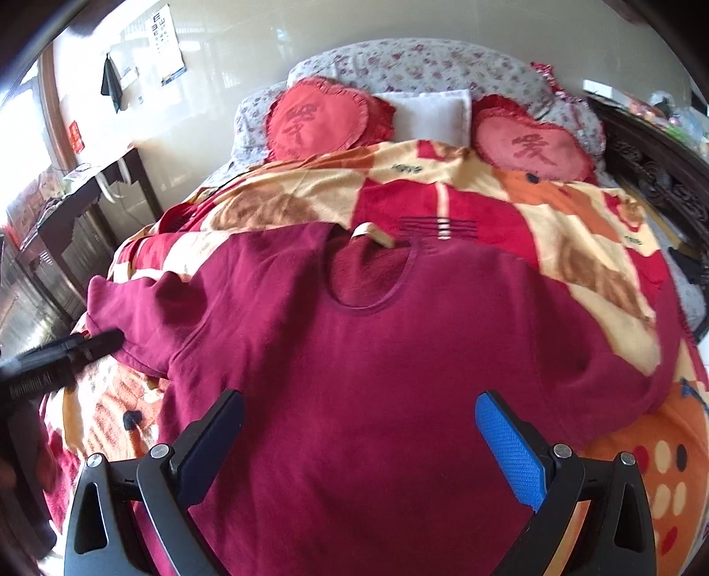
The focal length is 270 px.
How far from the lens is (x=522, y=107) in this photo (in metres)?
0.547

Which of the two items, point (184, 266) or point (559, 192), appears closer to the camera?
point (184, 266)

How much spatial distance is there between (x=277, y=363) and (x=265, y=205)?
272mm

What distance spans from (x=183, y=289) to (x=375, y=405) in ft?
0.831

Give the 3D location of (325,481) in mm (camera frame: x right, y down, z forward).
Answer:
(-21, 116, 163)

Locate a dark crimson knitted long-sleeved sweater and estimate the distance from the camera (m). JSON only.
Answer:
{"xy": [377, 355], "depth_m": 0.205}

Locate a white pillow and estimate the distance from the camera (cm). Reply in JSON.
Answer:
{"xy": [432, 113], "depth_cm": 55.1}

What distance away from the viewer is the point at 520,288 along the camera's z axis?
19.7 cm

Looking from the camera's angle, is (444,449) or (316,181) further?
(316,181)

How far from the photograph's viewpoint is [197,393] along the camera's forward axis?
0.202 m

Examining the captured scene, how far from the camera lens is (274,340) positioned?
222mm

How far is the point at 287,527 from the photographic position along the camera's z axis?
14.3 cm

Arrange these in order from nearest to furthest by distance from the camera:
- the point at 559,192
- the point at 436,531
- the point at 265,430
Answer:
the point at 436,531
the point at 265,430
the point at 559,192

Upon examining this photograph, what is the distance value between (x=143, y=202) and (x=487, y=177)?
6.328ft

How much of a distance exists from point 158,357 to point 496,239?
1.399 ft

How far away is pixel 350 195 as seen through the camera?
1.290 ft

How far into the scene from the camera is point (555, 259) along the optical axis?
0.912 ft

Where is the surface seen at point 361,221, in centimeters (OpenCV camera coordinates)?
(0.7, -13.1, 37.3)

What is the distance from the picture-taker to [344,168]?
424mm
